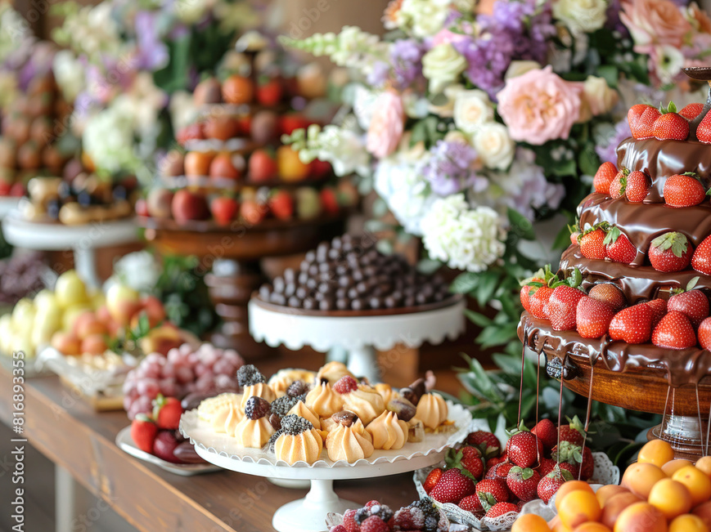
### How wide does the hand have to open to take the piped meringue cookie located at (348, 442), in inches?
Probably around 1.7 in.

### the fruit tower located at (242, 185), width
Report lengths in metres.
It measures about 0.325 m.

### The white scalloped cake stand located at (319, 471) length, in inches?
I'd say 10.8 in.

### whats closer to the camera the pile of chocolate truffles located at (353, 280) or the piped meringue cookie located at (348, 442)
The piped meringue cookie is nearer.

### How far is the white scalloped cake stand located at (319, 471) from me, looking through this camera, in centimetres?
Approximately 125.0 cm.

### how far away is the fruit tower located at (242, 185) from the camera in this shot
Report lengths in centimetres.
Roughly 200.8 cm from the viewpoint.

